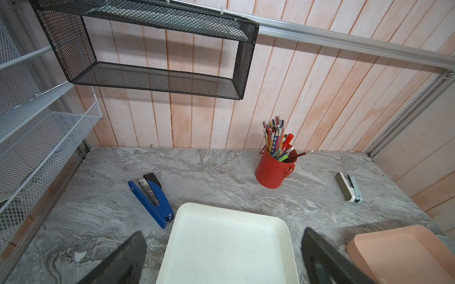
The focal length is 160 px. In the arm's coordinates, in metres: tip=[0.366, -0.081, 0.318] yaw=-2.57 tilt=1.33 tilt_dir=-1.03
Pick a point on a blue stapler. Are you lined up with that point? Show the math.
Blue stapler: at (151, 199)
Going straight down, the gripper lands: below the image
Gap right in the image ~ -0.144 m
Gap up in the image ~ 0.183 m
Image right, in the arm's axes = (cos(yaw), sin(yaw)) = (cos(-2.57), sin(-2.57)) = (-0.841, -0.541)
Image up, in the arm's axes = (-sin(yaw), cos(yaw)) = (0.541, -0.841)
Move = gap right * image right + gap up * image up = -0.144 * (-0.841, -0.541) + 0.183 * (0.541, -0.841) = (0.220, -0.076) m
Target = tip + move = (0.366, -0.081) + (0.220, -0.076) = (0.586, -0.157) m
Length of the move = sqrt(0.220**2 + (-0.076)**2) = 0.233 m
Lined up (within 0.02 m)? 0.233 >= 0.02, so no
